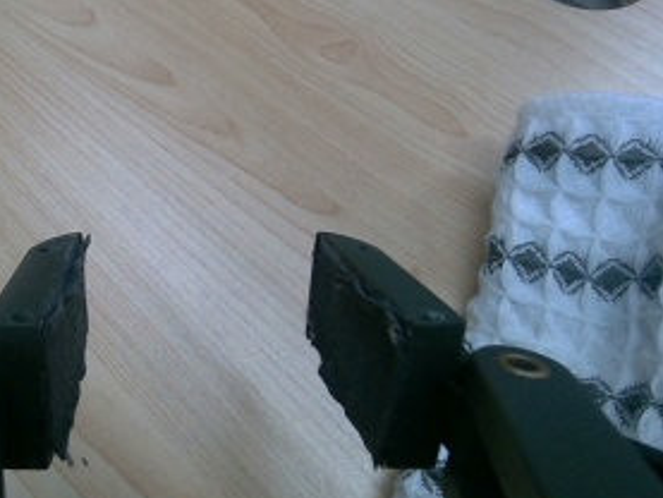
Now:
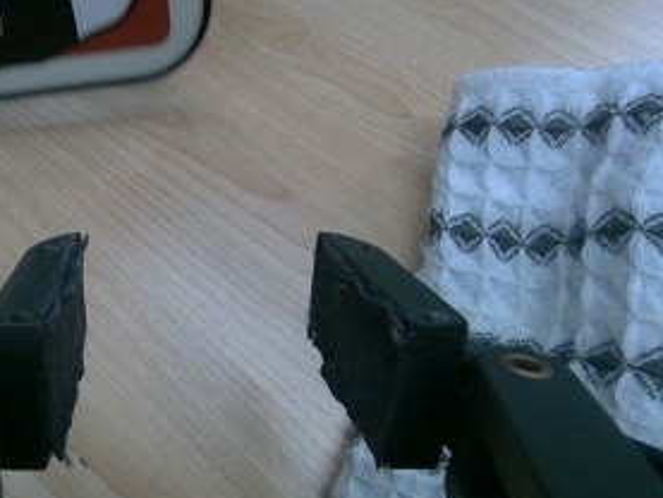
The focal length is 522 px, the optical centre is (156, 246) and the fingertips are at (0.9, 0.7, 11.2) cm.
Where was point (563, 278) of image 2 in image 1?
[634, 317]
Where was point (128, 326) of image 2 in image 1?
[162, 329]
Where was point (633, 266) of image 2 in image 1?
out of view
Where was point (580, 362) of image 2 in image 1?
[656, 408]
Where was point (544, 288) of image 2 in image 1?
[611, 325]
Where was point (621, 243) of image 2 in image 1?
out of view
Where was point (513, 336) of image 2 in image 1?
[576, 373]
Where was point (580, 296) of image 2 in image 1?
[655, 338]
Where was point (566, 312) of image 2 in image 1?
[637, 353]
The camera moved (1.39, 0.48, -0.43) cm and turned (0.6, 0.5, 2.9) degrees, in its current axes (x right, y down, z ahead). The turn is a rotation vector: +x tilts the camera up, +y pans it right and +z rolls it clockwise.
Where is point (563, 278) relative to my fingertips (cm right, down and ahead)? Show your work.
Same point in image 1: (634, 317)
Lens distortion: small
Without the rotation = (634, 317) rotated by (-0.6, -0.5, -2.9) degrees = (629, 298)
Disparity in x = 629 - 563 = 66 px
Pixels from centre = 629 - 156 = 473 px
Depth = (focal length * move right - pixels from centre * move ahead) / disparity = (522 * 1.39 - 473 * (-0.43)) / 66 = (725.58 - (-203.39)) / 66 = 928.97 / 66 = 14.1 cm
Right of the camera = (x - centre x) * depth / focal length = (563 - 156) * 14.1 / 522 = 11.0 cm
Down from the camera = (y - centre y) * depth / focal length = (278 - 246) * 14.1 / 522 = 0.9 cm
Offset = (right, down, depth) - fingertips = (11.0, 0.9, 14.1) - (0.9, 0.7, 11.2) = (10.1, 0.2, 2.9) cm
Would the fingertips close on that exact spot? no
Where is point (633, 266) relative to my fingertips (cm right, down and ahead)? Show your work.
Same point in image 1: out of view, so can't triangulate
Estimated depth ~ 12.4 cm
Right of the camera = (x - centre x) * depth / focal length = (633 - 156) * 12.4 / 522 = 11.3 cm
Down from the camera = (y - centre y) * depth / focal length = (266 - 246) * 12.4 / 522 = 0.5 cm
Offset = (right, down, depth) - fingertips = (11.3, 0.5, 12.4) - (0.9, 0.7, 11.2) = (10.4, -0.2, 1.2) cm
Would the fingertips close on that exact spot? no
